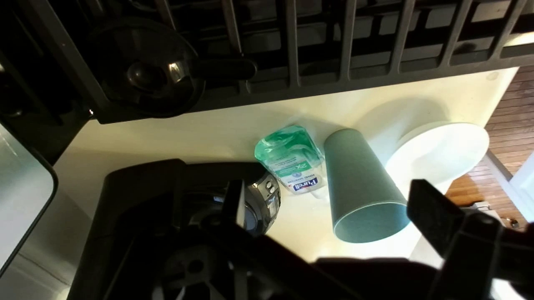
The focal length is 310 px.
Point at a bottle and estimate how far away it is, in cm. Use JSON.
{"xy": [290, 160], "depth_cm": 38.3}
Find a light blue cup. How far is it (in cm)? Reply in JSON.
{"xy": [362, 187], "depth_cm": 32.5}
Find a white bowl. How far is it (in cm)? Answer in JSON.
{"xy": [442, 153], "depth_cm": 44.4}
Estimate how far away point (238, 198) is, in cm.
13.4
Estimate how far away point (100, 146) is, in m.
0.391
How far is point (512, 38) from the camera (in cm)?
31.0
